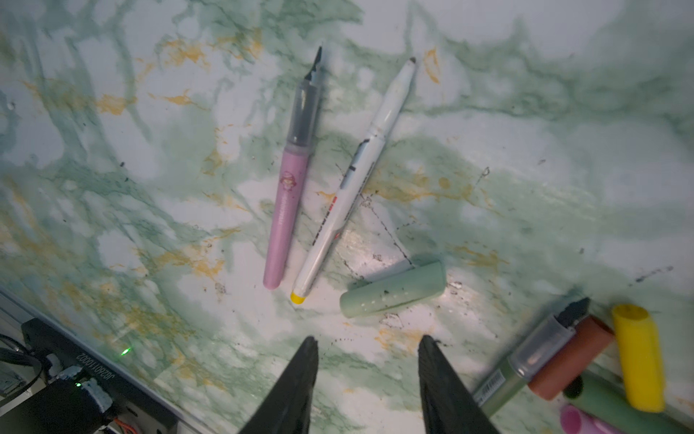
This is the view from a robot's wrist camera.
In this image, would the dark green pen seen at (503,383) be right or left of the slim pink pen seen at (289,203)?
right
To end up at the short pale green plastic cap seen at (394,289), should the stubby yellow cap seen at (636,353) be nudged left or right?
left
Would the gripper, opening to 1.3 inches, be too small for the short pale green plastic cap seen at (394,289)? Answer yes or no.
no
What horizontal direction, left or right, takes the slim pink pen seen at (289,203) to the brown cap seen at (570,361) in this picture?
right
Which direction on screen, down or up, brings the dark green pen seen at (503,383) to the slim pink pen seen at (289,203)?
up
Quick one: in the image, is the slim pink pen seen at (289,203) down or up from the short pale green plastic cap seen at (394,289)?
up
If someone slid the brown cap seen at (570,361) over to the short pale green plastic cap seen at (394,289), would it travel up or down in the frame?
up
